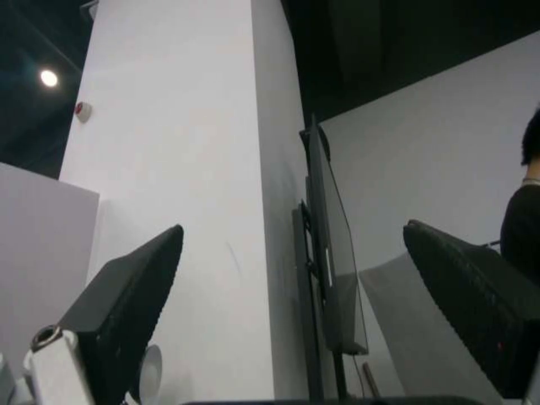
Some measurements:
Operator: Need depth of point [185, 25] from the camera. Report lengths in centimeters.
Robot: The camera is 137.6 cm from point [185, 25].
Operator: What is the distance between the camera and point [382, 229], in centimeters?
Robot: About 254.1 cm.
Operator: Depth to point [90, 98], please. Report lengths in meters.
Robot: Point [90, 98] sits about 1.560 m away.
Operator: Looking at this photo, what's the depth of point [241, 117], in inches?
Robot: Depth: 42.2 in.
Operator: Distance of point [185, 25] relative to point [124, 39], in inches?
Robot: Just about 18.6 in.
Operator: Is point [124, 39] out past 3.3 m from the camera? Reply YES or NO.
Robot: NO
